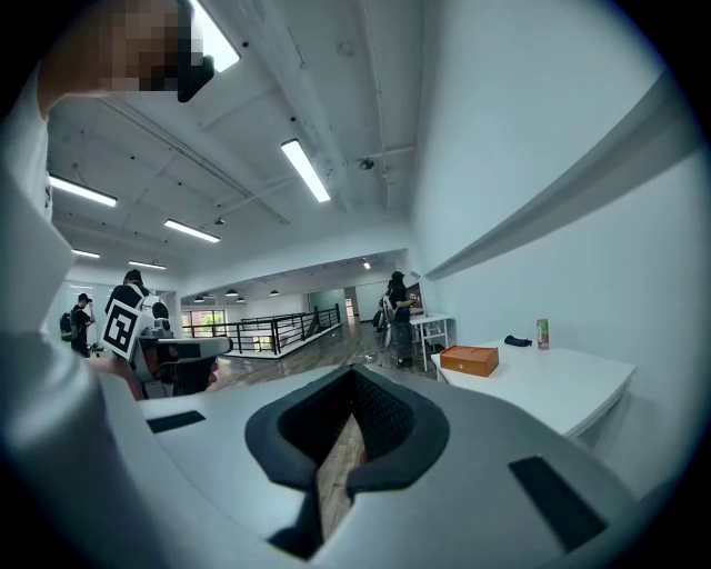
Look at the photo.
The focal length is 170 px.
Find the distance between the surface at <470, 210> and the camera.
~1.15 metres.
Does the surface at <398, 222> or the surface at <402, 300> sit farther from the camera?
The surface at <398, 222>.
the surface at <258, 217> or the surface at <498, 299> nearer to camera
The surface at <498, 299>.
Give the 3D distance separating the surface at <398, 222> and the surface at <291, 240>.
~2.60 metres.
Please determine whether the surface at <353, 197> is closer to the camera than the surface at <291, 240>. (Y/N)
Y.
